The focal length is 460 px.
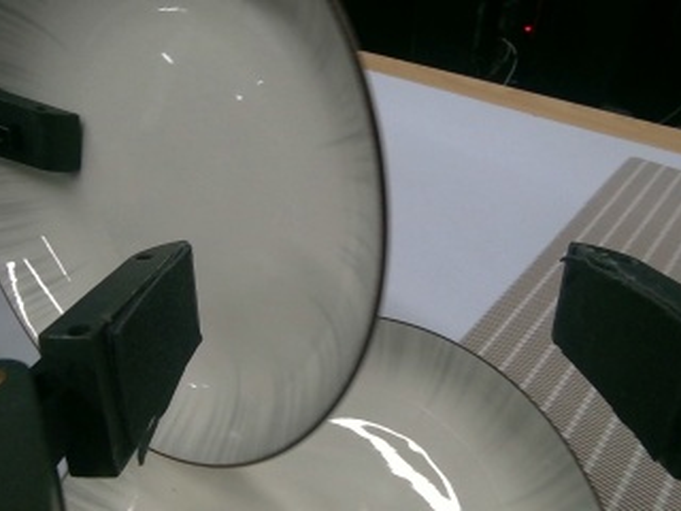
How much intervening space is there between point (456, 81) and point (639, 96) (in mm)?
1336

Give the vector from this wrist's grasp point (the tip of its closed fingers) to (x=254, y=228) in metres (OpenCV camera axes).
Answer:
(-0.037, -0.015, 0.039)

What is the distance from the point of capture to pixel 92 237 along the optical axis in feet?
0.613

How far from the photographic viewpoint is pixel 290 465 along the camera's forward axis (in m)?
0.190

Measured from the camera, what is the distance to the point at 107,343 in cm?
6.4

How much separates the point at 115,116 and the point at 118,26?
0.099ft

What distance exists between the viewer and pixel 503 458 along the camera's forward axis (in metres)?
0.171

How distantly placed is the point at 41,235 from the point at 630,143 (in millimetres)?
427

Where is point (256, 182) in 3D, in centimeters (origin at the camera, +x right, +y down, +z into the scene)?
(-2.7, -2.3, 14.8)

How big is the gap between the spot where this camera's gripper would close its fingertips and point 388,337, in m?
0.096

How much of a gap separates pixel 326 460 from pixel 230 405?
0.057m

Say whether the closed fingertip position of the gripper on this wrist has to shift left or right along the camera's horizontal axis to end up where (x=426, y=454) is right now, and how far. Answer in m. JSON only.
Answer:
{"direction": "right", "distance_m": 0.026}

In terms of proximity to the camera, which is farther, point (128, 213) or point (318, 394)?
point (128, 213)

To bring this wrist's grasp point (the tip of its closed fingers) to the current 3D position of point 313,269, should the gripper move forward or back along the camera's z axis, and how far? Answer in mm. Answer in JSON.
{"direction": "forward", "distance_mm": 25}

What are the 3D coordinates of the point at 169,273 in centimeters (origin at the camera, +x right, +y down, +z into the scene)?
(-3.1, 0.3, 8.3)

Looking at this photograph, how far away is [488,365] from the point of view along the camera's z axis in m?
0.182

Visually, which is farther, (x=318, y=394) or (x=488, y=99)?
(x=488, y=99)

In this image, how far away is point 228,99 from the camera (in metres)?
0.146

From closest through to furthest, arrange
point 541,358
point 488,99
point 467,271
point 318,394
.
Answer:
point 318,394 → point 541,358 → point 467,271 → point 488,99

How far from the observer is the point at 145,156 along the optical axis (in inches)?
6.66

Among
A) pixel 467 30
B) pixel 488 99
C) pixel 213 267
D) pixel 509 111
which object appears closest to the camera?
pixel 213 267

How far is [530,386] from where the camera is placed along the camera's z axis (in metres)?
0.218

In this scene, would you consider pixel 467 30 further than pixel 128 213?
Yes

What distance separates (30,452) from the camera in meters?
0.046

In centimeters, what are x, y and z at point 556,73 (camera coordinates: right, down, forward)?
(78.0, -65.7, 166.1)

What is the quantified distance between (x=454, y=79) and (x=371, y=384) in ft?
1.491

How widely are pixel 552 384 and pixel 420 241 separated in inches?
4.77
